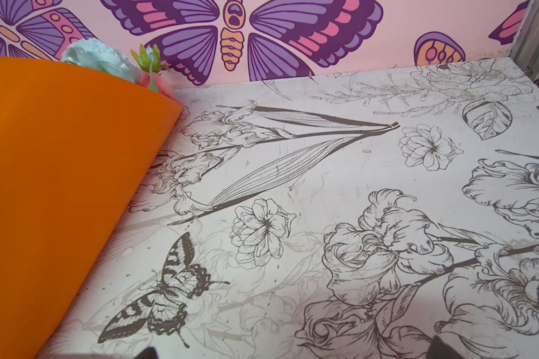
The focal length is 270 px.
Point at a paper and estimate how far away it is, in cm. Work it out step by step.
Position in the image: (17, 180)
Endpoints: (46, 60), (46, 341)
Span in pixels = 341 - 60 = 281 px
Actual span ≈ 18.7 cm
Distance = focal length × actual span / span in pixels = 270 × 18.7 / 281 = 18.0 cm
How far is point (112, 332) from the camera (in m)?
0.192
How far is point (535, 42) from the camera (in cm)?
35.6
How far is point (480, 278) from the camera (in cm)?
18.4
